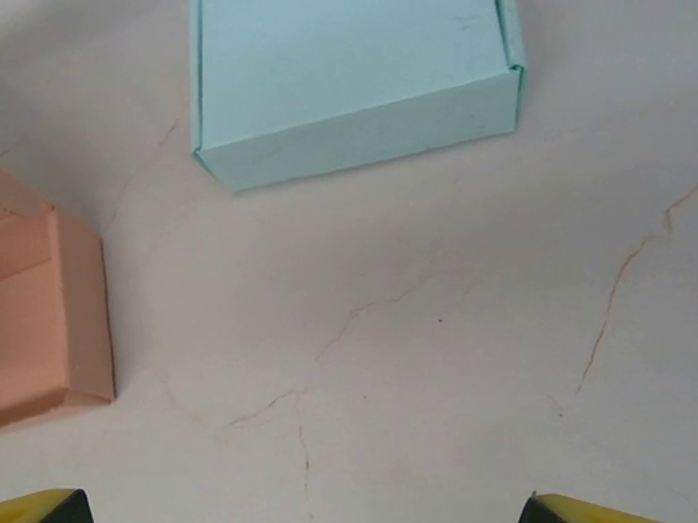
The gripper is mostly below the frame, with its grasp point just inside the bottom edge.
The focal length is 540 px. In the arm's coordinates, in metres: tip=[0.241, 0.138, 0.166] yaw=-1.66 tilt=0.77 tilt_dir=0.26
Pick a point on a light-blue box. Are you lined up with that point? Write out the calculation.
Light-blue box: pixel (310, 87)
Going straight down, the gripper lands at: (412, 484)
Gap right in the image ≈ -0.033 m
Gap up in the image ≈ 0.177 m
Image right, in the arm's axes = (cos(yaw), sin(yaw)) = (cos(-1.66), sin(-1.66)) = (-0.089, -0.996)
Image up, in the arm's axes = (-sin(yaw), cos(yaw)) = (0.996, -0.089)
Move = gap right · image right + gap up · image up = -0.033 · (-0.089, -0.996) + 0.177 · (0.996, -0.089) = (0.179, 0.017) m
New position = tip + move = (0.241, 0.138) + (0.179, 0.017) = (0.420, 0.155) m
Distance to move = √(0.179² + 0.017²) = 0.180 m
Lined up (within 0.02 m)? 0.180 ≥ 0.02, so no
